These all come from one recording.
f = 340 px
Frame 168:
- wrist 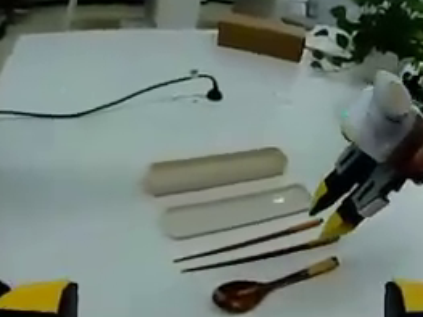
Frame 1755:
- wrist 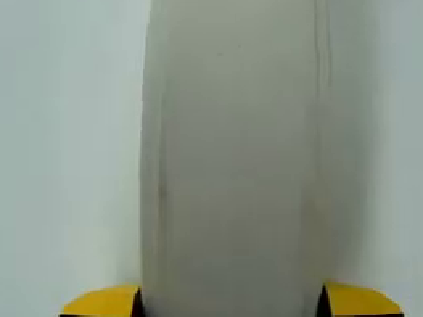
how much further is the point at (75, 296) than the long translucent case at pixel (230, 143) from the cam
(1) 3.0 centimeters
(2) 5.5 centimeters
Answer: (1)
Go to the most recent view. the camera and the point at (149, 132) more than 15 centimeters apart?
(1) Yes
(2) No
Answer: (2)
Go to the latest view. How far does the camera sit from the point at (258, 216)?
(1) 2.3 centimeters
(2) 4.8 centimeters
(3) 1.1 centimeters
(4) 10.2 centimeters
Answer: (4)
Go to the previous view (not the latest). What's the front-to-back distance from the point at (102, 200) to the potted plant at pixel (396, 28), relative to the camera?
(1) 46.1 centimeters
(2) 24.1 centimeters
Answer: (1)
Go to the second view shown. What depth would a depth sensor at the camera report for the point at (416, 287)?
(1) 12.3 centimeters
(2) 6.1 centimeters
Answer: (1)
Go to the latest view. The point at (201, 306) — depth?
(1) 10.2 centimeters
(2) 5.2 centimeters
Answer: (1)
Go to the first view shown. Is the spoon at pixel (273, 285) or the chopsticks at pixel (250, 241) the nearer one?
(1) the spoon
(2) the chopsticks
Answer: (1)
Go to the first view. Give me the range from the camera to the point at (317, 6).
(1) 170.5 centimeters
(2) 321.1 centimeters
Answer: (2)
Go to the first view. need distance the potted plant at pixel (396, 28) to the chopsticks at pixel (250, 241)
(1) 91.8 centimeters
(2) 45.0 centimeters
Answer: (1)
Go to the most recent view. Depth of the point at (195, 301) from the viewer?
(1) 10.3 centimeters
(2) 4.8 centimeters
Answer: (1)
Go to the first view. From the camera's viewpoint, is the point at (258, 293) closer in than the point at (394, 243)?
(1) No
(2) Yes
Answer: (2)
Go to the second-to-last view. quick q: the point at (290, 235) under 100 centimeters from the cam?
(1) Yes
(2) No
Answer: (1)
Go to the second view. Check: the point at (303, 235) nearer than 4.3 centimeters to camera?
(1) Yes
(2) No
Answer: (2)
